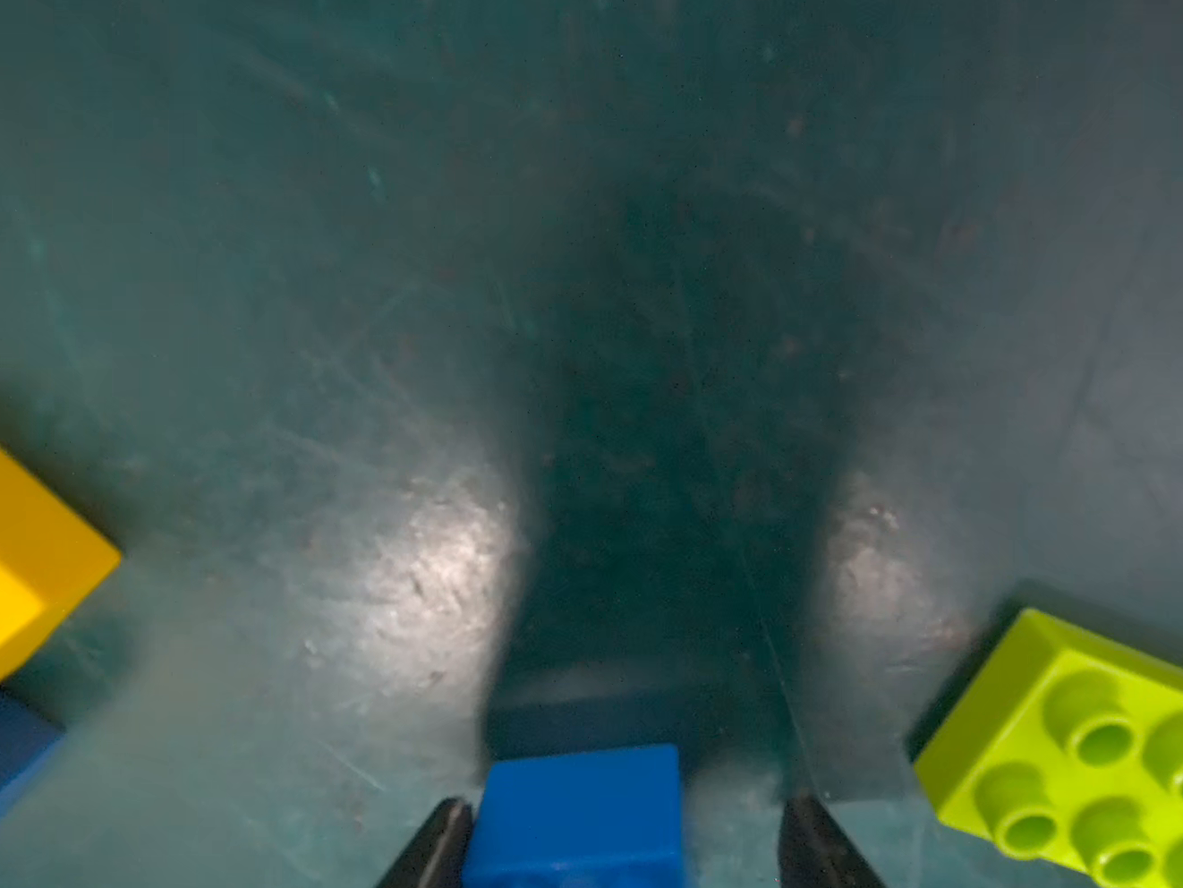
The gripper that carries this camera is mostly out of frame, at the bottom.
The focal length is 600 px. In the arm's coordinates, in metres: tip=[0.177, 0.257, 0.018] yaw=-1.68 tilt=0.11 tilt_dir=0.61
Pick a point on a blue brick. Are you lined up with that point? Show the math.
Blue brick: at (575, 815)
Where the gripper would land: (608, 840)
Error right in the image ≈ -0.004 m
Error up in the image ≈ 0.012 m
Image right, in the arm's axes = (cos(yaw), sin(yaw)) = (cos(-1.68), sin(-1.68)) = (-0.109, -0.994)
Image up, in the arm's axes = (-sin(yaw), cos(yaw)) = (0.994, -0.109)
Move = error right · image right + error up · image up = -0.004 · (-0.109, -0.994) + 0.012 · (0.994, -0.109) = (0.012, 0.003) m
Target = tip + move = (0.177, 0.257) + (0.012, 0.003) = (0.189, 0.260) m
Distance to move = √(0.012² + 0.003²) = 0.012 m
Lined up (within 0.02 m)? 0.012 < 0.02, so yes
